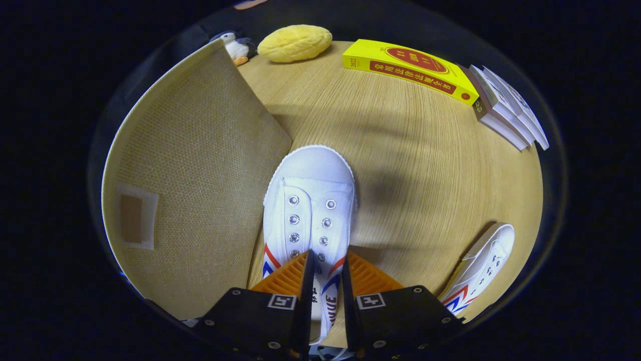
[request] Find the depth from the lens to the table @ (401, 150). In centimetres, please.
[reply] About 16.9 cm.
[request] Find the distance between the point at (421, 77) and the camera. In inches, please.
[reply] About 7.2 in.
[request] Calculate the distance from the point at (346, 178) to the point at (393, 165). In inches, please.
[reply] About 2.5 in.
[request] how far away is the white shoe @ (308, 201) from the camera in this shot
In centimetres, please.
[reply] About 13.6 cm.
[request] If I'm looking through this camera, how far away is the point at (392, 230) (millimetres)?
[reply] About 146 mm.
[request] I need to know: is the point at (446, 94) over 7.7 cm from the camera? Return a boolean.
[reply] True
